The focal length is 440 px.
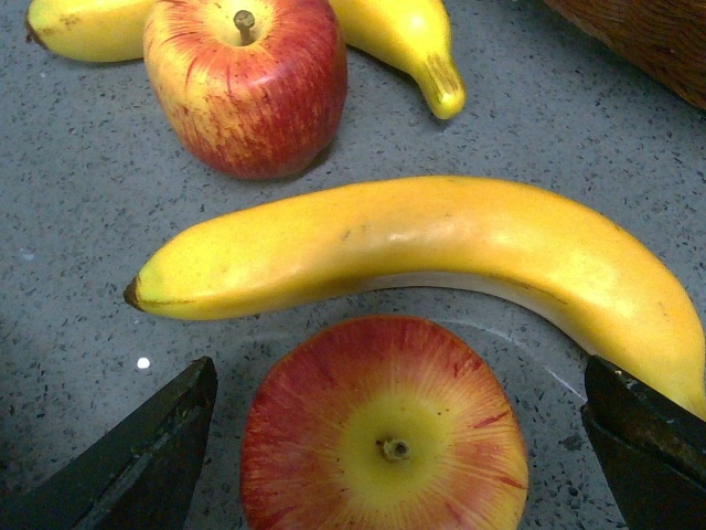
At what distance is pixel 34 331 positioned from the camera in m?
0.160

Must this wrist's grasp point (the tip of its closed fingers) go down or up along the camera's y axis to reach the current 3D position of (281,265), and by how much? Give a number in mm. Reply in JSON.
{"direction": "up", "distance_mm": 23}

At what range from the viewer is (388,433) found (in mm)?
91

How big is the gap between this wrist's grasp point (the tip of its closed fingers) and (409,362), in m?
0.007

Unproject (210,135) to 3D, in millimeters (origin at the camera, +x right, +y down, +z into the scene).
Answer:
(-46, -44, 143)

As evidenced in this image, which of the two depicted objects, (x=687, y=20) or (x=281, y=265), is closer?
(x=281, y=265)

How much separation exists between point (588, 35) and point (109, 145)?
0.233 meters

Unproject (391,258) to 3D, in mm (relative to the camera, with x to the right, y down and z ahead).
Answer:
(12, -4, 136)

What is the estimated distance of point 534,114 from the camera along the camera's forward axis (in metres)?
0.198

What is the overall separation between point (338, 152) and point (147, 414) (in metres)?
0.139

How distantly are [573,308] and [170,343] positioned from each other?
13.7 centimetres

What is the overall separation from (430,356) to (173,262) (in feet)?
0.285

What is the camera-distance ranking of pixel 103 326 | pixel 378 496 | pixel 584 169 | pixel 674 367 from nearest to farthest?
pixel 378 496
pixel 674 367
pixel 103 326
pixel 584 169

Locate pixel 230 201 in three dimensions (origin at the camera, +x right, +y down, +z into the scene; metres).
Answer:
(-0.051, -0.029, 0.181)

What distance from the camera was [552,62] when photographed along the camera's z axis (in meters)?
0.210

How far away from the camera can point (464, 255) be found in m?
0.136

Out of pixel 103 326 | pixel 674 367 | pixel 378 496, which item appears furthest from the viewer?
pixel 103 326

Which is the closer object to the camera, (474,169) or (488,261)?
(488,261)

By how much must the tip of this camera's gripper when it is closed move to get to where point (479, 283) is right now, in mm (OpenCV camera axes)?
(33, -18, 45)

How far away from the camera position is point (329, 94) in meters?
0.148

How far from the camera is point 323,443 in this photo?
0.293 ft

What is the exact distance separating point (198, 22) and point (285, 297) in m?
0.089

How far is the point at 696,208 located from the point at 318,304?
15.9 centimetres

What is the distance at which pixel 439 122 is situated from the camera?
19.6cm

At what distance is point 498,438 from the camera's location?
0.297 ft

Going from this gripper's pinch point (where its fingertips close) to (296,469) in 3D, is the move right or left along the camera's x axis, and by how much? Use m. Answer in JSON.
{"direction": "left", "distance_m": 0.020}

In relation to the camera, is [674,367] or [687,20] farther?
[687,20]
